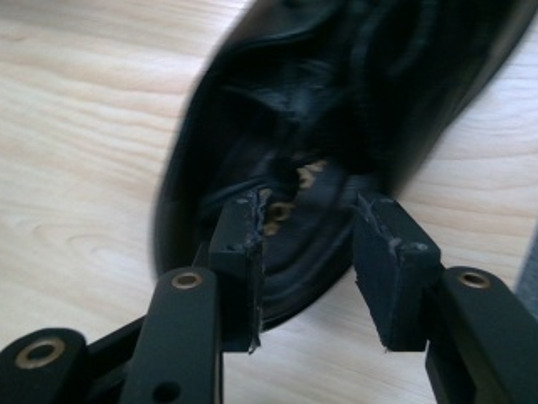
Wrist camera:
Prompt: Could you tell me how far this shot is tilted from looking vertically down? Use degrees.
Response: 18 degrees

